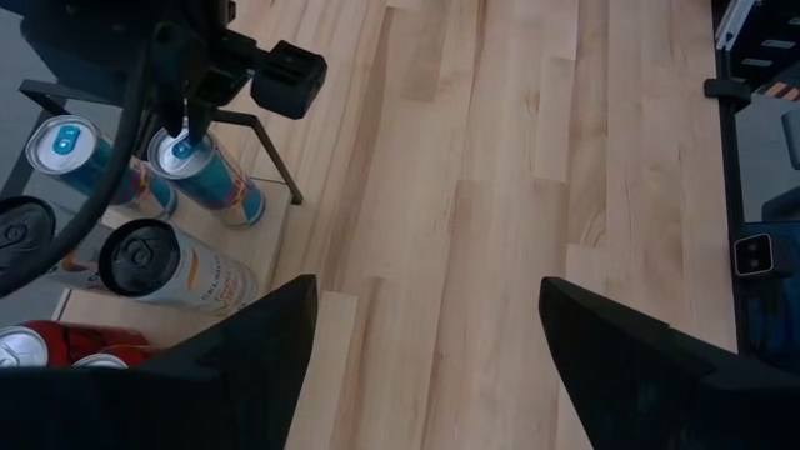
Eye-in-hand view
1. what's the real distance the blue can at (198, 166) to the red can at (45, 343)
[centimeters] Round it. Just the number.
16
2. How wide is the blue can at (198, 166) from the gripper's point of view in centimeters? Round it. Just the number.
5
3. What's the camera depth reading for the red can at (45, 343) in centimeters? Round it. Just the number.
28
